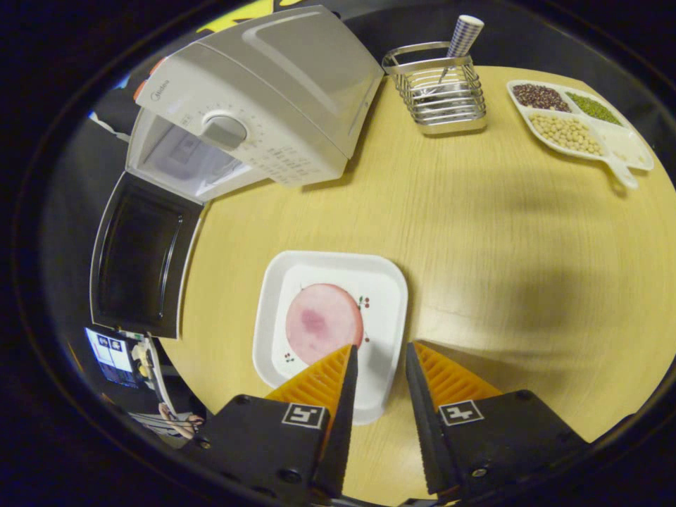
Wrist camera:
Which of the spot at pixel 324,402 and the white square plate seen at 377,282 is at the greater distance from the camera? The white square plate seen at 377,282.
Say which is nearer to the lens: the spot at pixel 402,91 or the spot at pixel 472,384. The spot at pixel 472,384.
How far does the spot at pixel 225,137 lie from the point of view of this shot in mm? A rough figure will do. Around 144 millimeters.
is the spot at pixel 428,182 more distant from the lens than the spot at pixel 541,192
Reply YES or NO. YES.
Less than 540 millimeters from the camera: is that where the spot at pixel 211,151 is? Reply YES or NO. YES.
